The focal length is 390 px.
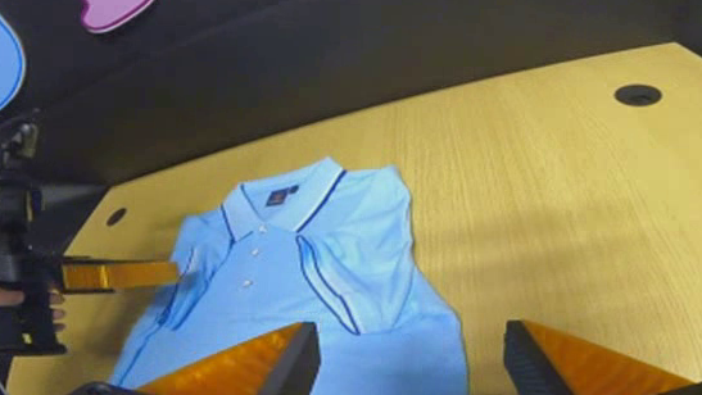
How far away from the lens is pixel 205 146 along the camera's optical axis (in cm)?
65.7

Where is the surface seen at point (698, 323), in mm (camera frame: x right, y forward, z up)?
(242, 171, -108)

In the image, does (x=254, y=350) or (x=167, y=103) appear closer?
(x=254, y=350)

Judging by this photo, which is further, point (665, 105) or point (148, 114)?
point (148, 114)

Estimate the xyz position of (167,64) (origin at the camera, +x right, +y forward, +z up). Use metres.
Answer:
(-0.276, 0.485, 0.214)

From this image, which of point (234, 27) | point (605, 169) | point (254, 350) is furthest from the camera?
point (234, 27)

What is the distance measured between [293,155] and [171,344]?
0.347 meters

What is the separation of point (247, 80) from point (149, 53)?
163 mm

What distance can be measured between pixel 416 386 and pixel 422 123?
374 millimetres

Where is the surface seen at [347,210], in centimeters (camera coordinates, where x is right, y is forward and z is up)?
(-0.4, 42.0, -1.6)

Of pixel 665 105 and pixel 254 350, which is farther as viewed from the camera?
pixel 665 105

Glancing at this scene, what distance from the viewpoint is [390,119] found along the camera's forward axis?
541mm

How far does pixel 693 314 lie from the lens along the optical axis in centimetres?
17.9

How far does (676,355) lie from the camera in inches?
6.54

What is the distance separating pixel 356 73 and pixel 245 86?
16.5 centimetres

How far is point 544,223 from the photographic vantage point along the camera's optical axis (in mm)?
312

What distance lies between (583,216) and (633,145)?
0.406 feet

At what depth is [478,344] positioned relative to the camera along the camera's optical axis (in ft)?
0.843

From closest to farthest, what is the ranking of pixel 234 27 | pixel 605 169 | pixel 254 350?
1. pixel 254 350
2. pixel 605 169
3. pixel 234 27

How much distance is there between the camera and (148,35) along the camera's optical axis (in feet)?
1.414

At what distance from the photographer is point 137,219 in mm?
627

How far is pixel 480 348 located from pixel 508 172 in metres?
0.211

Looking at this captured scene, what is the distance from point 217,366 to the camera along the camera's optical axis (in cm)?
11.0
